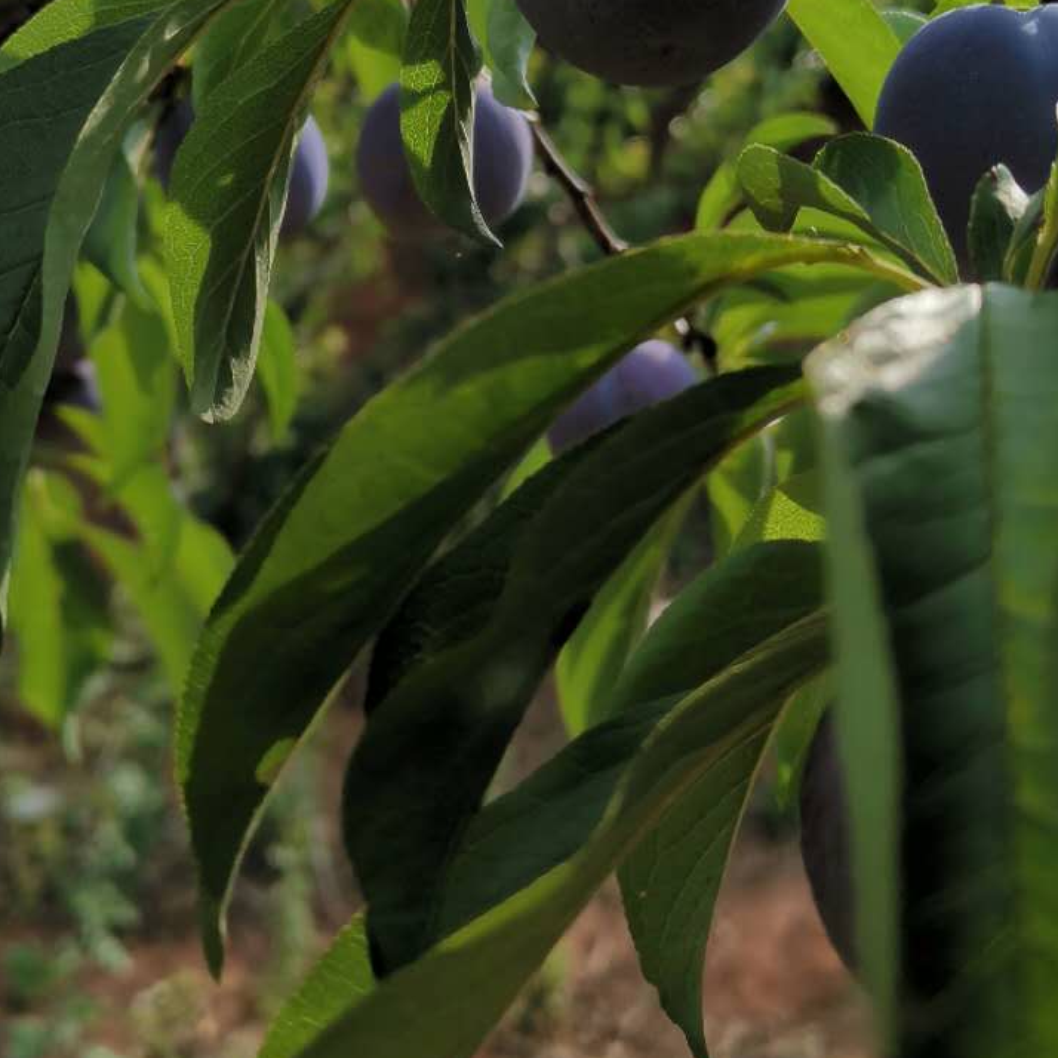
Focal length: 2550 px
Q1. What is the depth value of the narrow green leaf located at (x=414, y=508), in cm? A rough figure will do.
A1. 30 cm.

